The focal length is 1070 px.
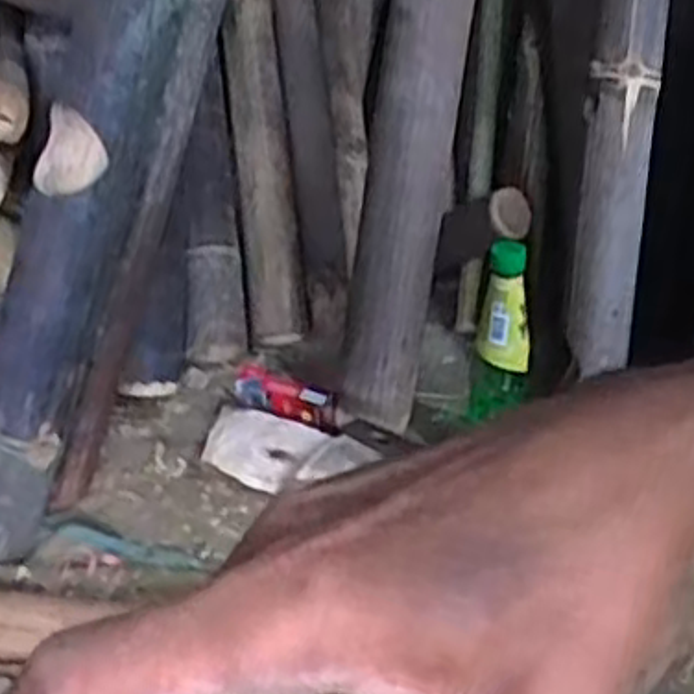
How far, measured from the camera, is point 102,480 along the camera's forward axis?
0.98 meters

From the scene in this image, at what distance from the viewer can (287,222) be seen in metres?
1.15

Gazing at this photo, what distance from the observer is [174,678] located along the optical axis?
212 millimetres

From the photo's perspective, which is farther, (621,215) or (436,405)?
(436,405)

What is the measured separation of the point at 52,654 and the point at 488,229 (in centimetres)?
92.8

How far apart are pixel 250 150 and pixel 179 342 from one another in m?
0.22

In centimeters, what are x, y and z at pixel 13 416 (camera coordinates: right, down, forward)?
(-24.6, 5.2, 83.9)

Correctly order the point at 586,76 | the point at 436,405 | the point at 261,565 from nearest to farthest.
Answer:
the point at 261,565 → the point at 586,76 → the point at 436,405

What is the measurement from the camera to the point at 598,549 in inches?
8.70

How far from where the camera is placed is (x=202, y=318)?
3.577 ft

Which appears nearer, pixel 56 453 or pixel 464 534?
pixel 464 534

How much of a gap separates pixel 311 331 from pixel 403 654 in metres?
0.94

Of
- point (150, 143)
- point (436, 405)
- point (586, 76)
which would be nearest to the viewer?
point (150, 143)

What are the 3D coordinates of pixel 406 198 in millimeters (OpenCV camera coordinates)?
(54, -131, 955)

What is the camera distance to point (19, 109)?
29.49 inches

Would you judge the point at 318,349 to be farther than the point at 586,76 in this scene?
Yes

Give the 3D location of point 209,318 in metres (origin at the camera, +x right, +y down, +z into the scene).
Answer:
(-0.134, -0.028, 1.095)

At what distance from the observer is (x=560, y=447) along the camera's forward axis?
236 millimetres

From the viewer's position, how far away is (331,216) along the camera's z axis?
117.9 centimetres

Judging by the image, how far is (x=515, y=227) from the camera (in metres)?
1.08

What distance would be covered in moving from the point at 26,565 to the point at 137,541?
0.296 feet

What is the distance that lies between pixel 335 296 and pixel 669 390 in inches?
35.51

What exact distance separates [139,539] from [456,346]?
41.1cm
